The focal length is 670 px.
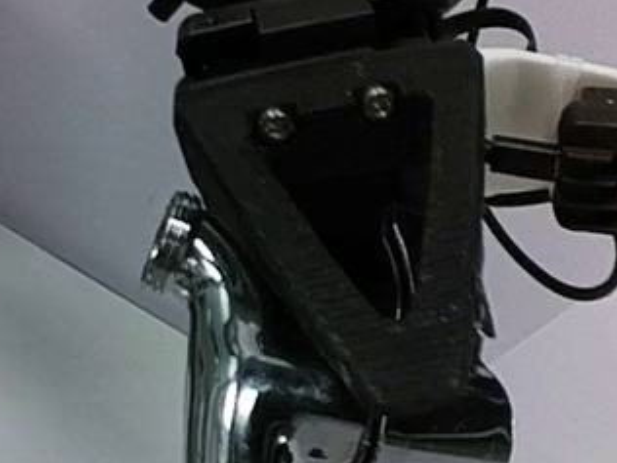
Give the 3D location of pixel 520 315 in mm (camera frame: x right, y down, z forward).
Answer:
(297, 113, 906)

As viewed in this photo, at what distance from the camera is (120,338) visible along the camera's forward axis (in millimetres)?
704

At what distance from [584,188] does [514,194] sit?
0.027 m

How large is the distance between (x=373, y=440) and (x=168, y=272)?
4.6cm

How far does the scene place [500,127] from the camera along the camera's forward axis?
0.176 meters

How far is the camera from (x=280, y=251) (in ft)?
0.362

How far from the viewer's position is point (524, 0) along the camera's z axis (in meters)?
0.634

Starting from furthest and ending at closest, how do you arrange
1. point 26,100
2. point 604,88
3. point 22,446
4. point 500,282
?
1. point 500,282
2. point 26,100
3. point 22,446
4. point 604,88

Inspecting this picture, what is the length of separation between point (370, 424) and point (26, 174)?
65.2 centimetres

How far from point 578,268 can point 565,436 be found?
225 mm

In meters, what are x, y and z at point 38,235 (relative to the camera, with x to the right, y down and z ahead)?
(-0.304, 0.002, 0.716)

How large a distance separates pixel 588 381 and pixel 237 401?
82.6 cm

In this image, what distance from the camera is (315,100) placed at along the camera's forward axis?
131mm

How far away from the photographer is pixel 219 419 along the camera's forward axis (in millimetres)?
97

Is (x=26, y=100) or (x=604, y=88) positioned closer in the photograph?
(x=604, y=88)

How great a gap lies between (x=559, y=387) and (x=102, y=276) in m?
0.602

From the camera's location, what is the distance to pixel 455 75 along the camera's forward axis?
0.128 m

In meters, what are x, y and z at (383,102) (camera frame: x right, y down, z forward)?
(0.015, -0.025, 0.130)

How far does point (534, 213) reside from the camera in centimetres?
80.3

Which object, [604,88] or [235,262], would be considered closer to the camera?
[235,262]

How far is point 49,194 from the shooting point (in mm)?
688

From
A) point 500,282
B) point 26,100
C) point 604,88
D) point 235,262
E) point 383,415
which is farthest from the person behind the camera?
point 500,282

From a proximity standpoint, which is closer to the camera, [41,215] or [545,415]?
[41,215]
